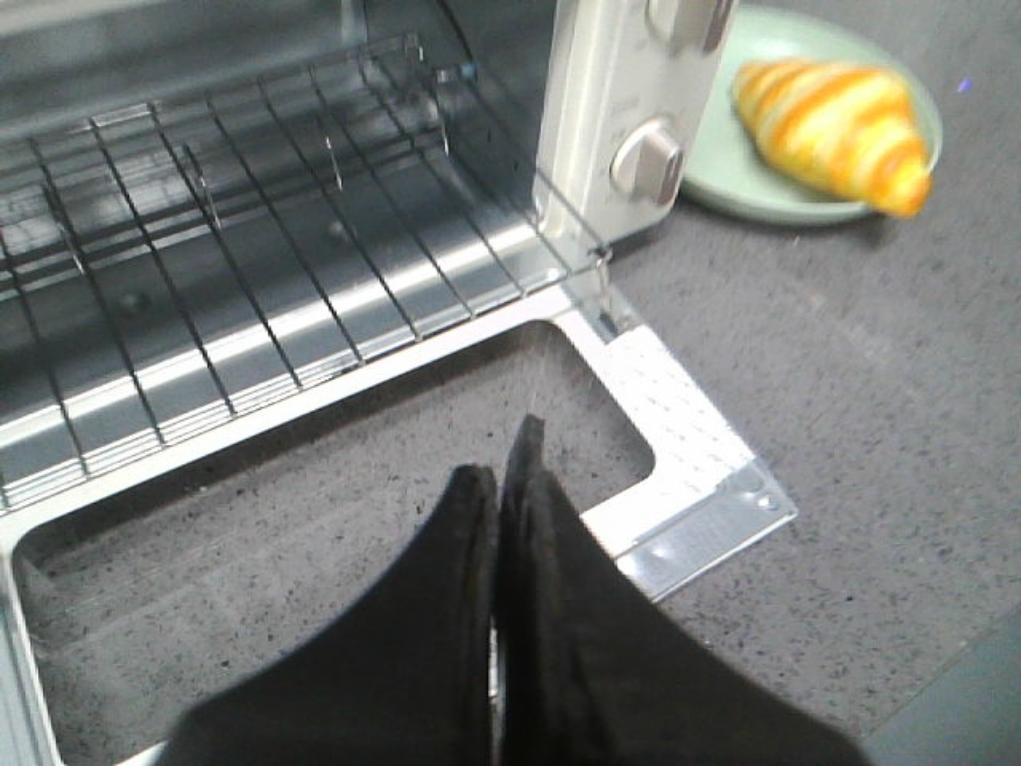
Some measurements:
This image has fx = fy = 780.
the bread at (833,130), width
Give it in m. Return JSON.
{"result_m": 0.070}
